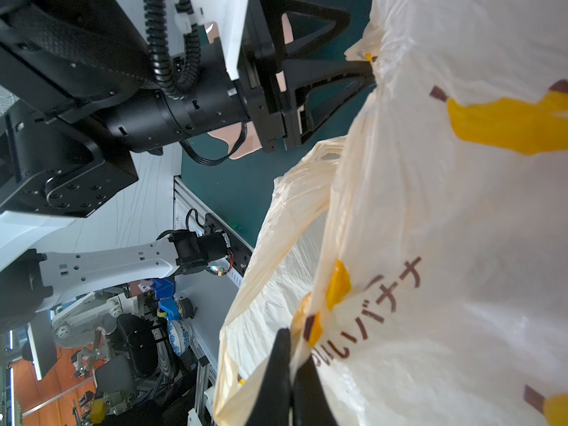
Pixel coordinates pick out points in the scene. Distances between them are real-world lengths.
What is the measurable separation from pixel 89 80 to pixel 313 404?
7.48 inches

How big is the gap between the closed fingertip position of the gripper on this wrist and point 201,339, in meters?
0.903

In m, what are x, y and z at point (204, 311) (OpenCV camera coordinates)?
(-0.269, 0.309, 0.803)

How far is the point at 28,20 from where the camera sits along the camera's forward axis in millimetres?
112

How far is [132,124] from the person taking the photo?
0.182 m

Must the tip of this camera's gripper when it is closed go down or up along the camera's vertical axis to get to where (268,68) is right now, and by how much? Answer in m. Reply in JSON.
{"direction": "up", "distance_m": 0.143}

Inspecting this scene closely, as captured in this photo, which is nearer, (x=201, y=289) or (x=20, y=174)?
(x=20, y=174)

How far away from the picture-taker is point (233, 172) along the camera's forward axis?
0.549 metres

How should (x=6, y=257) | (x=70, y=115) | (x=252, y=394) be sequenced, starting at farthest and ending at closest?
1. (x=6, y=257)
2. (x=70, y=115)
3. (x=252, y=394)

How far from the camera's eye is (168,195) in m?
0.828

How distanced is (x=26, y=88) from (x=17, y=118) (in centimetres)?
5.3

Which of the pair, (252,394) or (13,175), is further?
(13,175)

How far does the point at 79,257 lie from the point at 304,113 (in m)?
0.387

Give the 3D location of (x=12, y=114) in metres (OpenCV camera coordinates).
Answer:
(-0.199, -0.067, 0.171)

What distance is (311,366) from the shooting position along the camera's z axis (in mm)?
75

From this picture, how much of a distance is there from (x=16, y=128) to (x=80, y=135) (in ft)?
0.153

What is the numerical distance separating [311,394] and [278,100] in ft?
0.548

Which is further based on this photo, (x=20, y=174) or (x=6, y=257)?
(x=6, y=257)

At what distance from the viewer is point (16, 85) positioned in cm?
13.4

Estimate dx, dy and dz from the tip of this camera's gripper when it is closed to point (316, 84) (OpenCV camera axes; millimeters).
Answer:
(19, -135, 73)

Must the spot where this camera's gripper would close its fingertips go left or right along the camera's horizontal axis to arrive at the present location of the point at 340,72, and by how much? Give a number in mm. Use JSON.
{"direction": "right", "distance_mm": 35}

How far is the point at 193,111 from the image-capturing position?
0.592 feet

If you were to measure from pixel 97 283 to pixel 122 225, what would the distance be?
0.492 m

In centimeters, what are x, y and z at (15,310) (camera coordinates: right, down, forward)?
(-32.6, 11.0, 28.6)

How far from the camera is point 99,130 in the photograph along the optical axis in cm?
17.7

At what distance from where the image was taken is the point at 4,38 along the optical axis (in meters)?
0.115

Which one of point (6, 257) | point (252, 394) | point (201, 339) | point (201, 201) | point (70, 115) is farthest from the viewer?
point (201, 339)
